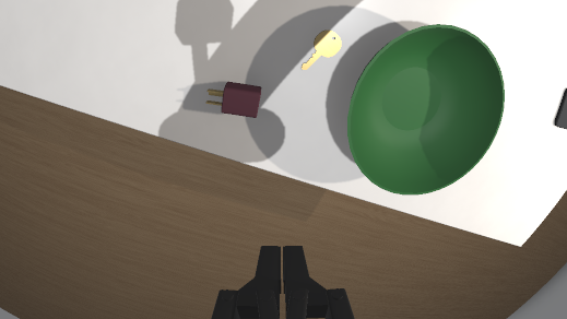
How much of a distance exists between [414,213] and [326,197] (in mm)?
1124

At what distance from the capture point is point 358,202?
5.123ft

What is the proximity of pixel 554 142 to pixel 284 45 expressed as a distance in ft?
1.63

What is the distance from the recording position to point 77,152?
1.30 metres

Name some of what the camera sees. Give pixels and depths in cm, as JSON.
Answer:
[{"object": "key", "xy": [323, 46], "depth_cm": 27.9}, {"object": "bowl", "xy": [425, 109], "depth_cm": 31.8}, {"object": "charger", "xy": [238, 99], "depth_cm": 27.8}]

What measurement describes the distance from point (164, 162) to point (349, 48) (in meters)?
1.28

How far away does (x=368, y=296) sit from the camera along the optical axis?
209.9cm

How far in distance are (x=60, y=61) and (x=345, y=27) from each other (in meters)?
0.33

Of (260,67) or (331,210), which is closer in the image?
(260,67)

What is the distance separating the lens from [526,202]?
425 mm

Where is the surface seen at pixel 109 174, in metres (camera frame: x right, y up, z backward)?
(-0.949, -0.074, -1.382)

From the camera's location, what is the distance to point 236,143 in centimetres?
33.4

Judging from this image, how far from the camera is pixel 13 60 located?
9.75 inches

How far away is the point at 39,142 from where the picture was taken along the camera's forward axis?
1245 mm

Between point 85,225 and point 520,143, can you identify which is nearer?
point 520,143

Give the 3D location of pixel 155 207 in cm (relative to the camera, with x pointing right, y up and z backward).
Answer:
(-72.3, -26.4, -150.8)

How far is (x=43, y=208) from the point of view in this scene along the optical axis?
1484mm

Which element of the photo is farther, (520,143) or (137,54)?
(520,143)
